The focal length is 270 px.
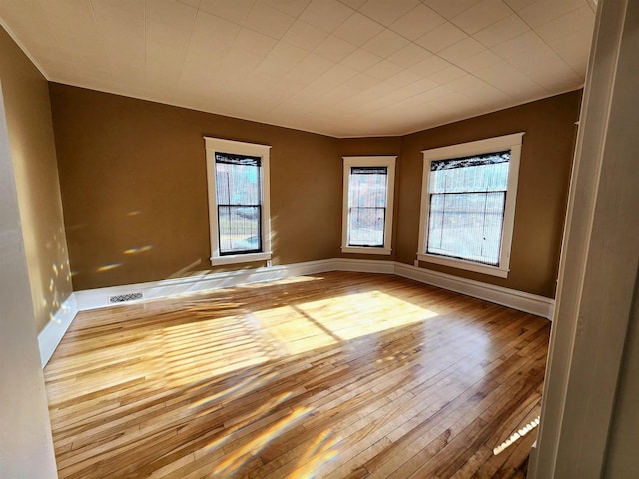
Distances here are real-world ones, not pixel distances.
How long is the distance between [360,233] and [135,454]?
14.7 feet

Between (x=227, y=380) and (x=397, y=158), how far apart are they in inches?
176

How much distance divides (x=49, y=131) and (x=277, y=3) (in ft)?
9.33

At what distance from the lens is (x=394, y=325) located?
2.95 m

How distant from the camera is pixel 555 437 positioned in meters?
0.83

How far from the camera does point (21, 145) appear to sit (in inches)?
87.4

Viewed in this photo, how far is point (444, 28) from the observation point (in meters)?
2.02

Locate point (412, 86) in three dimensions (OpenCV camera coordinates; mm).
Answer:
(1049, -1723, 2986)

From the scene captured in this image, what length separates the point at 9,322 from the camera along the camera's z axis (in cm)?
57

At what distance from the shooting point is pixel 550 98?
122 inches

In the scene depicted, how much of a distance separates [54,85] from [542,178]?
18.7 ft

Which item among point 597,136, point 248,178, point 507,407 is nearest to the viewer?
point 597,136

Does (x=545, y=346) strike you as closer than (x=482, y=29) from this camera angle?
No

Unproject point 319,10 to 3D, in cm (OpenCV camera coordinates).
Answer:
(0, -160, 186)

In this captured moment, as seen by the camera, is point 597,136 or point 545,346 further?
point 545,346

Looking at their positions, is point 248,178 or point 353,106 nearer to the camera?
point 353,106

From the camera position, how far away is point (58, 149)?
2.98 metres

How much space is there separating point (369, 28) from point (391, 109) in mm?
1779

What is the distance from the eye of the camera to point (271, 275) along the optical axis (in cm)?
468

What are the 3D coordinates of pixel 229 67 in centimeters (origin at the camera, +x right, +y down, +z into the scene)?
(-89, -170, 262)

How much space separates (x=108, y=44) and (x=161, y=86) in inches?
31.3

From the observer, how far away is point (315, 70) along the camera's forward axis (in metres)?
2.66

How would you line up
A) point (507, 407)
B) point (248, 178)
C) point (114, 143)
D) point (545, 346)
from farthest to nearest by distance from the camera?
point (248, 178) → point (114, 143) → point (545, 346) → point (507, 407)
